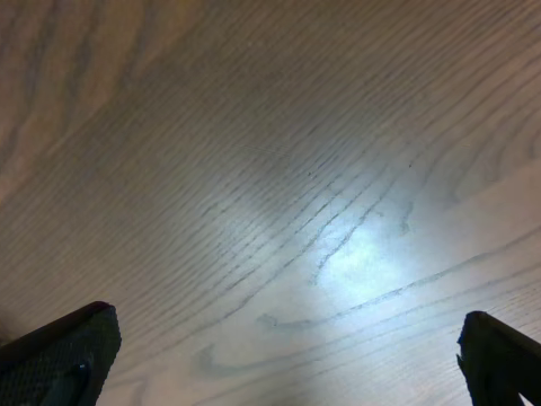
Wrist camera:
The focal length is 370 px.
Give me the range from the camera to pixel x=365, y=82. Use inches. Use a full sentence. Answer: The distance from the camera to pixel x=365, y=82 is 7.8 inches.
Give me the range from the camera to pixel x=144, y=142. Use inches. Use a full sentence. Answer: The distance from the camera to pixel x=144, y=142 is 8.7 inches.
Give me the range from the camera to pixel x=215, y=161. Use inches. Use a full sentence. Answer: The distance from the camera to pixel x=215, y=161 is 8.8 inches.
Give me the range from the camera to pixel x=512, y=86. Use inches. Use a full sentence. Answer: The distance from the camera to pixel x=512, y=86 is 7.7 inches.
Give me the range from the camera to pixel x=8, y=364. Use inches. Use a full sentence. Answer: The distance from the camera to pixel x=8, y=364 is 2.6 inches.
